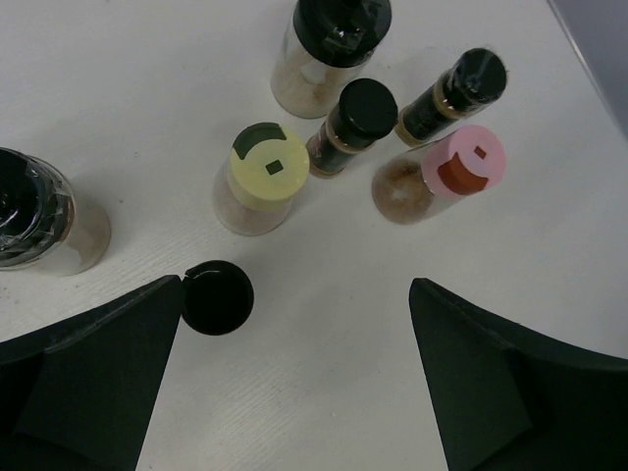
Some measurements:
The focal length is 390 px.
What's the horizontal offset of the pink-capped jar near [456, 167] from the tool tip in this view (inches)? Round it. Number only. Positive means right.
4
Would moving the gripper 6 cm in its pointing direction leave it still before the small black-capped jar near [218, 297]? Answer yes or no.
No
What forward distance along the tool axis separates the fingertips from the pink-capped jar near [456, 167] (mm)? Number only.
117
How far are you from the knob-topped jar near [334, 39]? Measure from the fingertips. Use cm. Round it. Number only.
17
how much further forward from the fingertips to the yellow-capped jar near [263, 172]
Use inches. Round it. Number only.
3
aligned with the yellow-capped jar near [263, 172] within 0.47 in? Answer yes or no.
No
